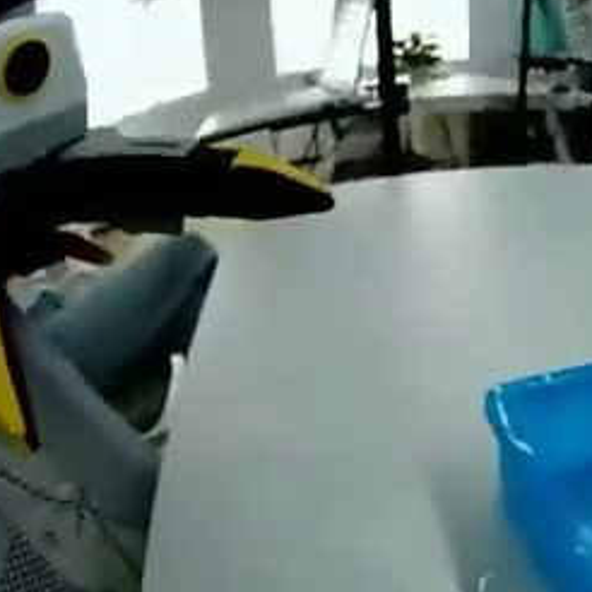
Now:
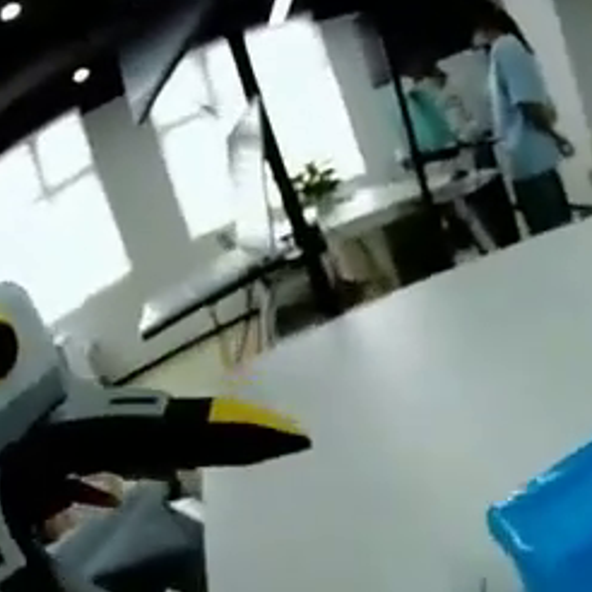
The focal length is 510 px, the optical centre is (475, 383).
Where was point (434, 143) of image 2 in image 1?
[545, 50]
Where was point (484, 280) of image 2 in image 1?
[557, 185]
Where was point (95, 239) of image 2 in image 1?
[178, 51]
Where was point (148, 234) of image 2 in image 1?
[233, 58]
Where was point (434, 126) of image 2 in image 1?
[551, 35]
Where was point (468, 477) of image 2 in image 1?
[478, 361]
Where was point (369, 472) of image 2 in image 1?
[381, 326]
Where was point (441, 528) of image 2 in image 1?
[436, 401]
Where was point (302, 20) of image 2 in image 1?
out of view
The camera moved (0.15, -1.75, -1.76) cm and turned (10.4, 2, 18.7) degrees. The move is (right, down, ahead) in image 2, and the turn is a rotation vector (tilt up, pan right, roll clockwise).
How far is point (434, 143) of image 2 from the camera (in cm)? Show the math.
In image 1: (545, 50)
Lens distortion: too large to triangulate
Depth ≈ 169.3 cm
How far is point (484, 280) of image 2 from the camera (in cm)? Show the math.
In image 1: (557, 185)
Lens distortion: too large to triangulate
Depth ≈ 67.8 cm
